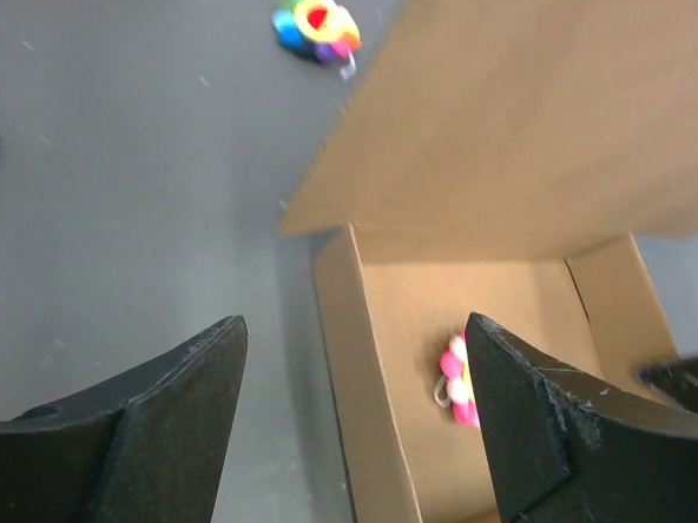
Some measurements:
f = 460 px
[request] From the camera, how far is the small rainbow toy located at (316, 22)? Give it in centimetres. Round it.
[reply] About 37cm from the camera.
[request] Find the distance between the spot at (171, 114) and the camera. Give it in centimetres. Round it.
[reply] 31cm.
[request] Between the spot at (151, 521) and the flower located at (454, 379), how much farther out is the latter? Give it in centimetres. Round it.
[reply] Close to 22cm.
[request] I need to know: is the spot at (423, 403) nearer the camera than the spot at (0, 214) is?
[reply] No
